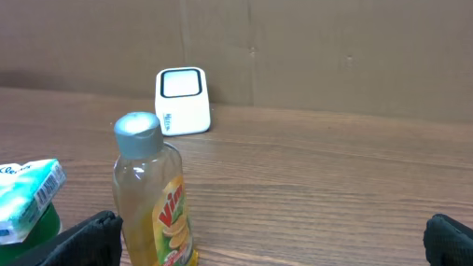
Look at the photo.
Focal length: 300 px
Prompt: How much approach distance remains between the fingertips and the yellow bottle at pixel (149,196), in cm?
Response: Roughly 10.8 centimetres.

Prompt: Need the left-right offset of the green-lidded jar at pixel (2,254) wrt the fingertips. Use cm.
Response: 20.4 centimetres left.

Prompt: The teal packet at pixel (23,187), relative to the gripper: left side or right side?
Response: Left.

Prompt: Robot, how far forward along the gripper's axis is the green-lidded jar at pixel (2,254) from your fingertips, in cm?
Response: Roughly 8.5 centimetres.

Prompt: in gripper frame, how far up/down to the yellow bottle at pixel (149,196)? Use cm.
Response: 7.6 centimetres down.

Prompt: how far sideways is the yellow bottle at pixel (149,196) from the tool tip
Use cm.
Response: 9.9 centimetres left.

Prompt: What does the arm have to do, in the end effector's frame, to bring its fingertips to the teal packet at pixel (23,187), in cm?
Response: 19.8 centimetres left; 7.3 centimetres down; 11.4 centimetres forward.

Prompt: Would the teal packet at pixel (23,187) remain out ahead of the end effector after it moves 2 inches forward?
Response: Yes.

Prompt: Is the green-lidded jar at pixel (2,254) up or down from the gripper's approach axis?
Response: Down.

